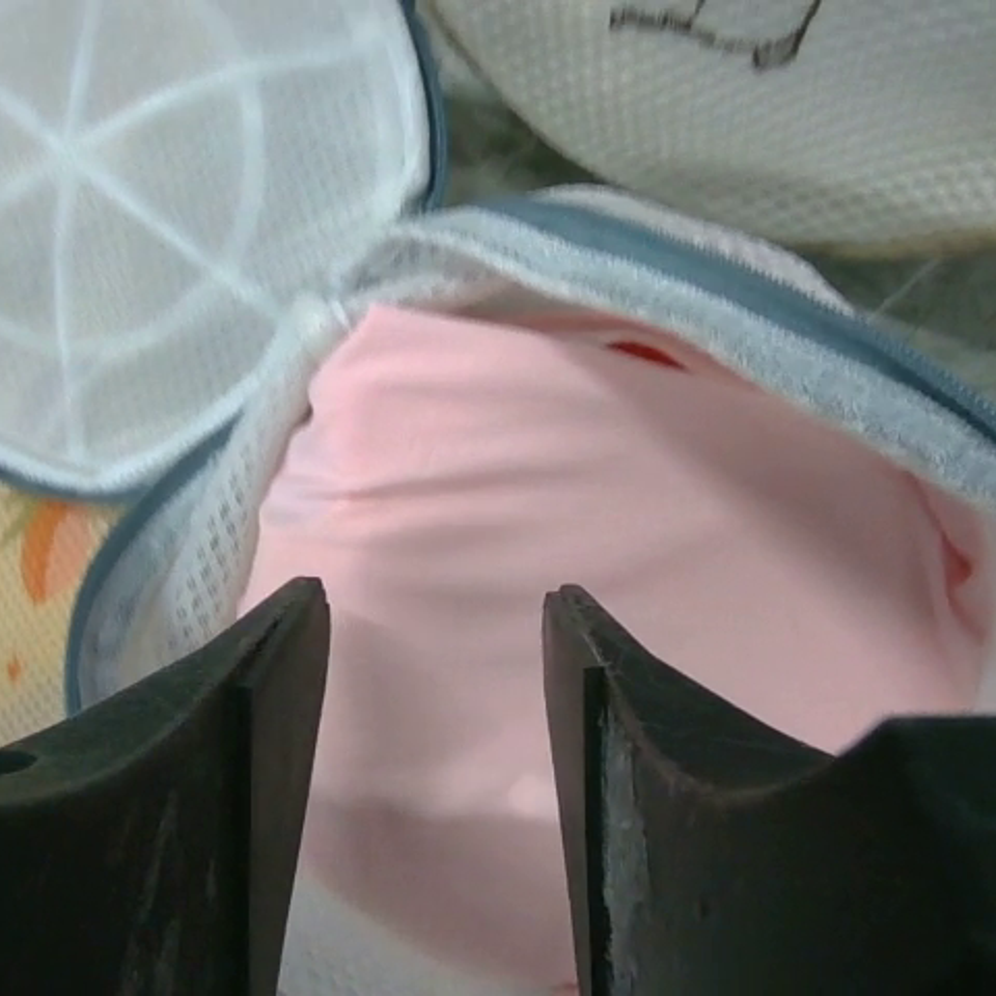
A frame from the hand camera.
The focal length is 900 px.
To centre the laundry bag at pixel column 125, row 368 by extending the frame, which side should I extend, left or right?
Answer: left
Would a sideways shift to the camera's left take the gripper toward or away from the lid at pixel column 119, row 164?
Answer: toward
